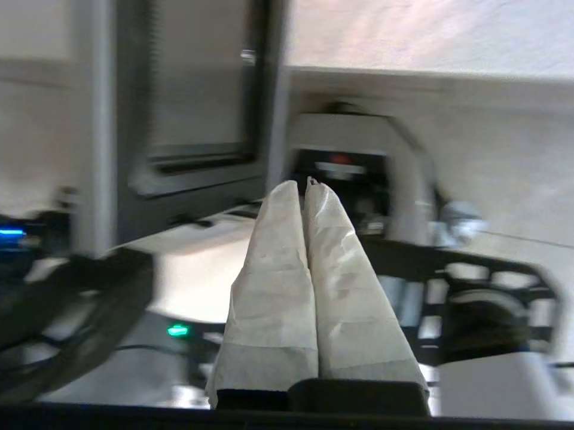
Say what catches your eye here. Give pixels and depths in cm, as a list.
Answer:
- grey framed panel [196,119]: 32.2 cm

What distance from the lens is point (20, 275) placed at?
57.1 cm

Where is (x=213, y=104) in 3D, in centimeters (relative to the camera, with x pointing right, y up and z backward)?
(-6.6, 9.9, -33.9)

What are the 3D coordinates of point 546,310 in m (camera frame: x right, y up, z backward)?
(0.279, -0.103, -0.426)

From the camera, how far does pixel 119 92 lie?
0.247 metres

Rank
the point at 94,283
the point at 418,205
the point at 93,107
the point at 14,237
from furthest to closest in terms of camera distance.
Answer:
the point at 418,205, the point at 14,237, the point at 94,283, the point at 93,107

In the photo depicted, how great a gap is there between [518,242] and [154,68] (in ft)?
3.660

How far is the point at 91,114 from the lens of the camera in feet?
0.778

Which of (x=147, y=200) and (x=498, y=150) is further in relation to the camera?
(x=498, y=150)

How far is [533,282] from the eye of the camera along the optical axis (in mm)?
435

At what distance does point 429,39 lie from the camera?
40.2 cm

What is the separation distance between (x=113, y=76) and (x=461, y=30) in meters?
0.336

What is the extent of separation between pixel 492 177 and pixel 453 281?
749 mm

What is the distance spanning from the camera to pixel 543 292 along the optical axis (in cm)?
43.1

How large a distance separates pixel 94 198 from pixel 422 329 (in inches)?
15.68

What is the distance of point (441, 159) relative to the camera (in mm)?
1116

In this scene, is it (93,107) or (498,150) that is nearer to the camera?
(93,107)

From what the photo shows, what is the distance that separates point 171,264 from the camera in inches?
13.62
